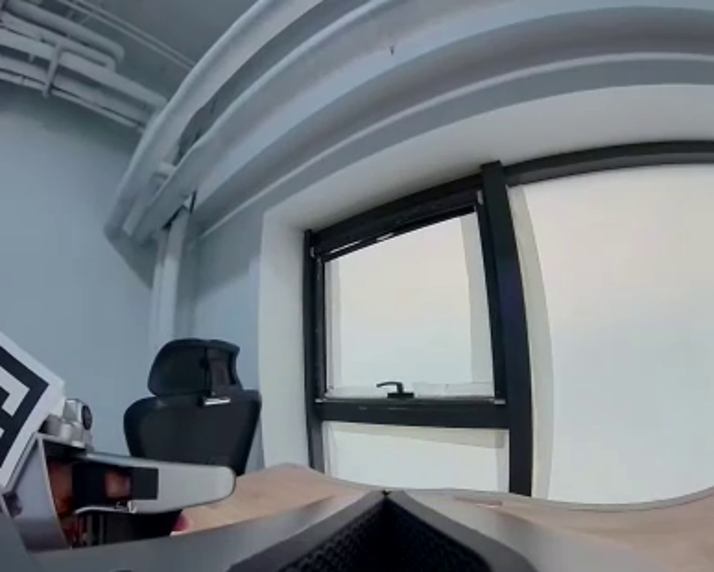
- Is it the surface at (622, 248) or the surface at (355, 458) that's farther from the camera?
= surface at (355, 458)
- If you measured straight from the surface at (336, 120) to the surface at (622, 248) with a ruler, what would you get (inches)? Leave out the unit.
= 43.7
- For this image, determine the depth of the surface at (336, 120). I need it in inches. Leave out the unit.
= 42.0
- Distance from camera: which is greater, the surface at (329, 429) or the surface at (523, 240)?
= surface at (329, 429)
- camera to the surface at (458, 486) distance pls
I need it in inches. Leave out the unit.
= 30.4
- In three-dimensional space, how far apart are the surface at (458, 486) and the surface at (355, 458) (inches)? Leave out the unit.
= 18.2
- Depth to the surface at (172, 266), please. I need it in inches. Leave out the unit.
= 54.8
